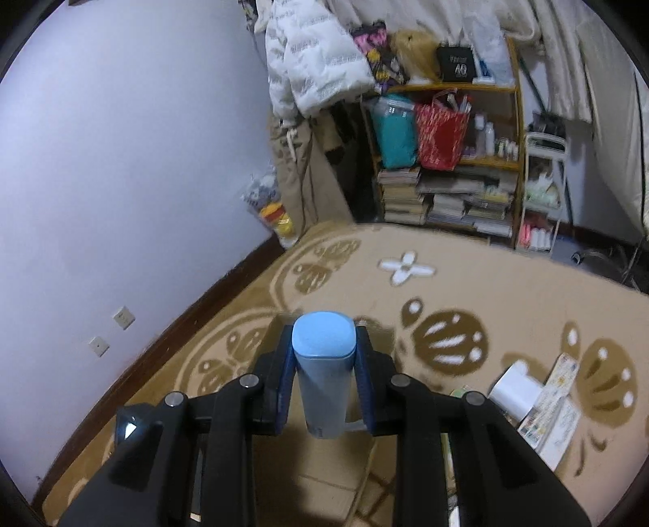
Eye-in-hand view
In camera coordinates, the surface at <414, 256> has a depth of 47.9 cm.
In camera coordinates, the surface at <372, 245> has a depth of 54.7 cm.
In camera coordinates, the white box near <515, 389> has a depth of 20.6 cm.
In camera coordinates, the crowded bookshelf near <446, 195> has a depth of 99.4 cm.
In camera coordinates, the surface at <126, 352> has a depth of 88.4 cm.
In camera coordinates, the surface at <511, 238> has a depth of 91.3 cm.
